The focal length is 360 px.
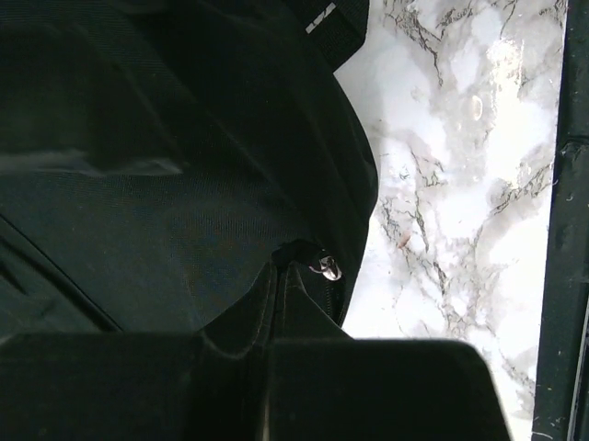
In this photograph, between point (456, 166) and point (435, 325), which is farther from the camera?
point (435, 325)

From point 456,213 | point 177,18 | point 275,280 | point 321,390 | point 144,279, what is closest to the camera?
point 321,390

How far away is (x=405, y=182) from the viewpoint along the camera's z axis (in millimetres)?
238

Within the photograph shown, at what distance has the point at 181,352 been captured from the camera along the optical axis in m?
0.034

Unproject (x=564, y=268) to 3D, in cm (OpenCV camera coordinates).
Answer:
(18.4, 3.0, 24.5)

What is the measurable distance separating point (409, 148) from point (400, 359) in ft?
0.701

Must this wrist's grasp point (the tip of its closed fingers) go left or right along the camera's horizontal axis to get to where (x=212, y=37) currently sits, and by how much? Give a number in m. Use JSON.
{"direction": "left", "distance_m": 0.029}

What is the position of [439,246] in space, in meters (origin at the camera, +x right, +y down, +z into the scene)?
(0.101, 0.016, 0.255)

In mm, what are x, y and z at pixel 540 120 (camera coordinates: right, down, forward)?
(139, -59, 203)

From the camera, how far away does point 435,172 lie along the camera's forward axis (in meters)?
0.231

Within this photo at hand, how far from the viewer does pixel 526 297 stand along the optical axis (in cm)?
25.8

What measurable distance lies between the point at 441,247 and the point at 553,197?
7.4 cm

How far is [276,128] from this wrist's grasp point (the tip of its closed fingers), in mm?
59

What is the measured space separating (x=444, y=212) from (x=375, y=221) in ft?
0.150

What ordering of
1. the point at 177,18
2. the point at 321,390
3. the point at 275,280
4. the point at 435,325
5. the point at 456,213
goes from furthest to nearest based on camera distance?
the point at 435,325
the point at 456,213
the point at 177,18
the point at 275,280
the point at 321,390

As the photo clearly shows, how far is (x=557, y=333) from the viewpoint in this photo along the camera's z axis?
10.62 inches

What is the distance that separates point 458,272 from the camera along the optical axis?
10.27 inches

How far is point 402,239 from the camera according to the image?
0.848ft

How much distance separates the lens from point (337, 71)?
21.6 cm

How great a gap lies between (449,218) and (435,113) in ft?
0.234

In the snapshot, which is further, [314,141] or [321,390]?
[314,141]

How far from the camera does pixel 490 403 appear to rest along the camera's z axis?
30 millimetres

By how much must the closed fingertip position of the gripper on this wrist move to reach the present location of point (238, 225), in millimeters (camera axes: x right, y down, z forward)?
(-20, -18, 14)

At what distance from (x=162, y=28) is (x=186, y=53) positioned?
1.5cm

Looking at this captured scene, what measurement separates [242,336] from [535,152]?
21.6 centimetres

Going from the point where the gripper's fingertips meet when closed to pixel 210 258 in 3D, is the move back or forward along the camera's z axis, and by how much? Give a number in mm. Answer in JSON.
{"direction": "forward", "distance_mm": 26}

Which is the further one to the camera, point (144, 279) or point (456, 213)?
point (456, 213)
